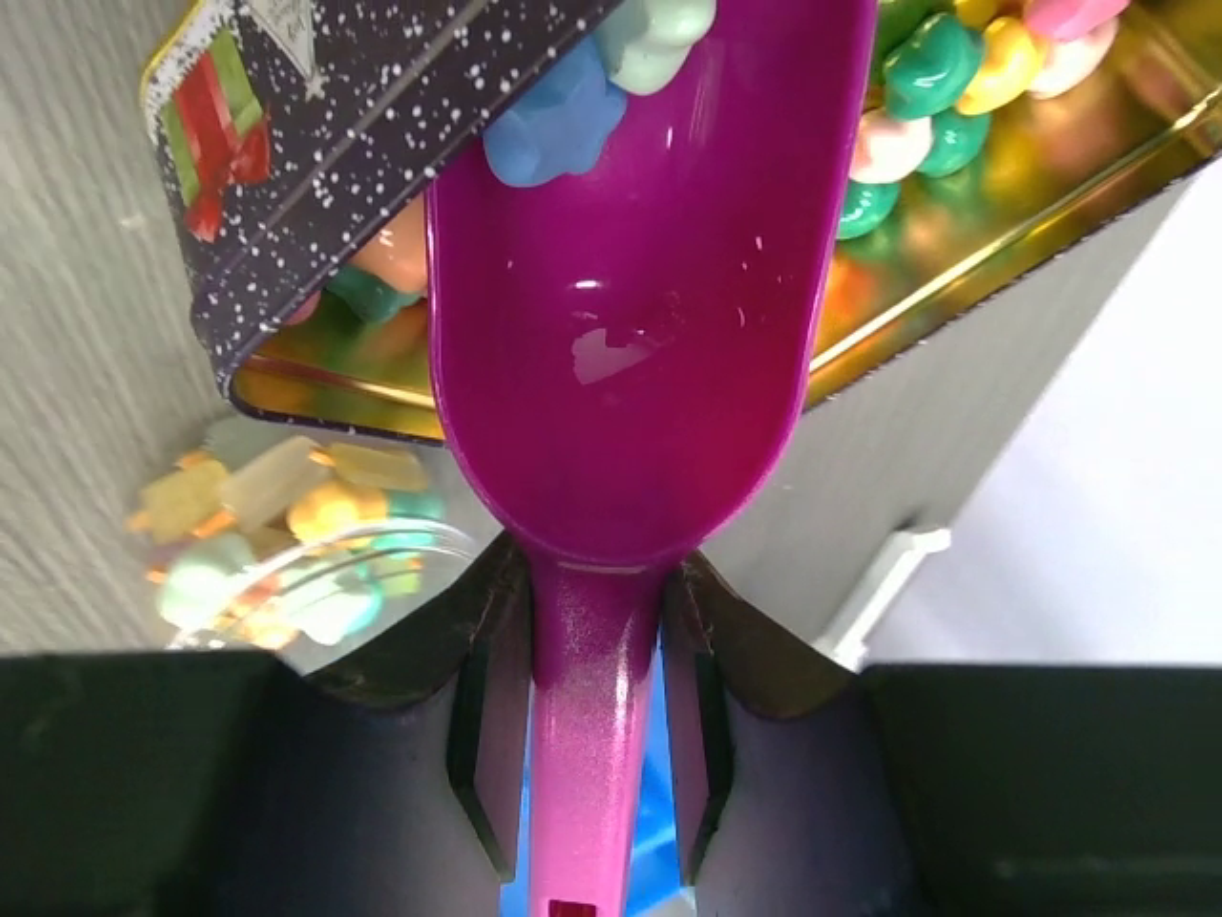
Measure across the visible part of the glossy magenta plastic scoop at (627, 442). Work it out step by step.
Physical size: about 5.2 cm
Opposite edges: (440, 405), (767, 471)
Size in the image = sqrt((767 - 440)^2 + (471 - 405)^2) = 334 px
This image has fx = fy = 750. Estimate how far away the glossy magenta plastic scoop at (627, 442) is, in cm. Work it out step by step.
Depth = focal length * physical size / size in the image = 750 * 5.2 / 334 = 11.7 cm
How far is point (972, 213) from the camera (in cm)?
21.8
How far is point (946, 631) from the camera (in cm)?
69.8
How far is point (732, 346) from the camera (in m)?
0.117
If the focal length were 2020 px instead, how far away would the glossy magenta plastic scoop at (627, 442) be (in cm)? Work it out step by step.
Depth = focal length * physical size / size in the image = 2020 * 5.2 / 334 = 31.4 cm
